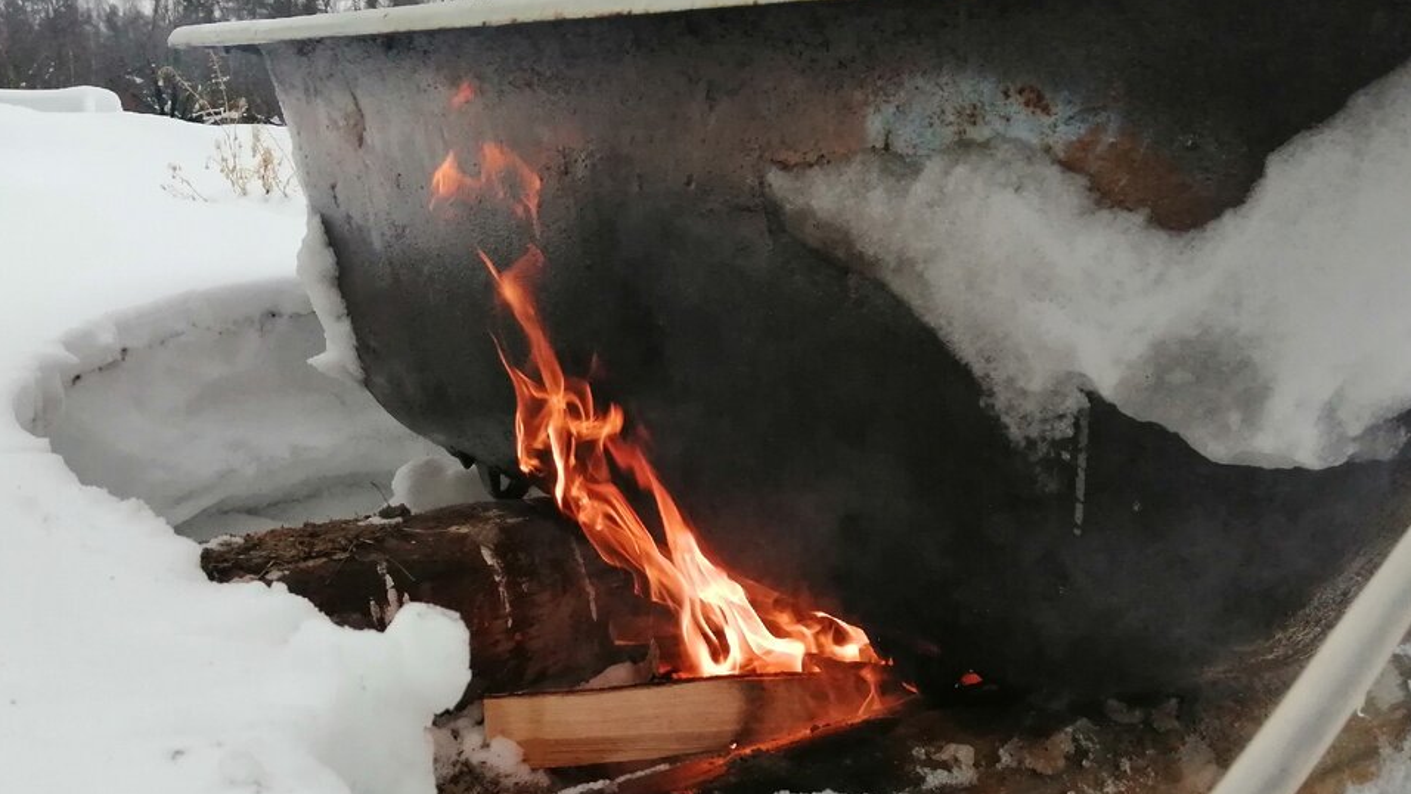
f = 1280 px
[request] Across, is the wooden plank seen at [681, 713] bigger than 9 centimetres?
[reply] no
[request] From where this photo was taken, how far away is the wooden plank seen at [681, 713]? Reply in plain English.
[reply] Maybe 105.8 centimetres.
